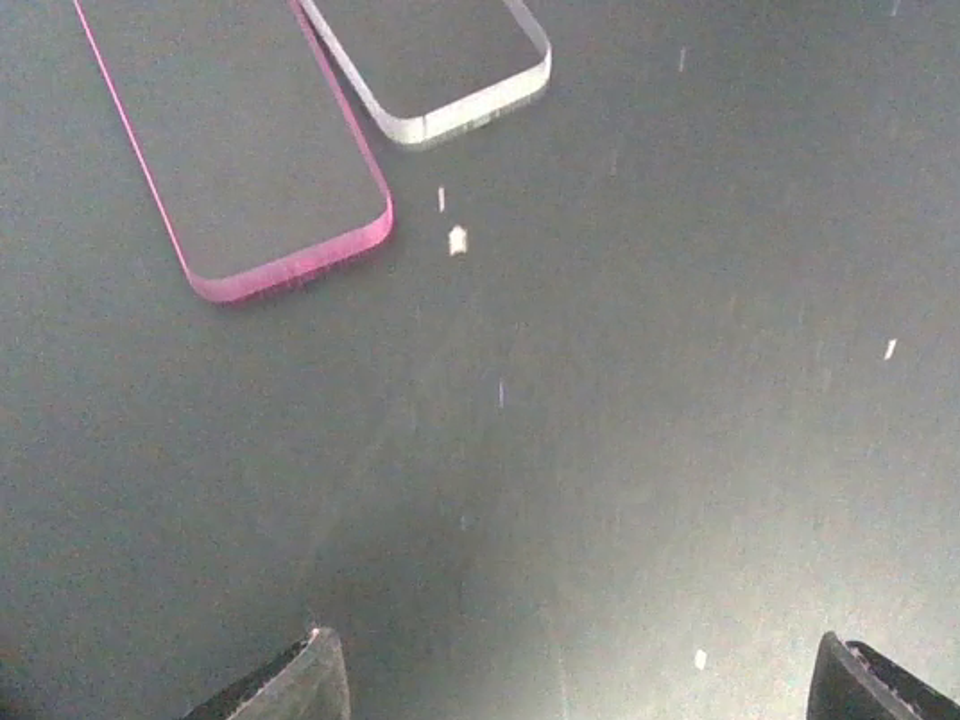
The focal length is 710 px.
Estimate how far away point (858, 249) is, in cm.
26.2
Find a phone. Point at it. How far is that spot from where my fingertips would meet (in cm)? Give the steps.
Where the fingertips would meet: pixel (579, 678), depth ≈ 9.6 cm
Phone: pixel (264, 178), depth ≈ 24.5 cm
Ahead = object depth - fingertip depth = 24.5 - 9.6 = 14.9 cm
Right of the fingertips ≈ -10.9 cm
Down from the fingertips ≈ -12.3 cm
Straight-line distance = √(ahead² + right² + down²) = √(14.9² + (-10.9)² + (-12.3)²) = 22.2 cm
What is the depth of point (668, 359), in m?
0.241
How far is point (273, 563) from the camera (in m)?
0.209
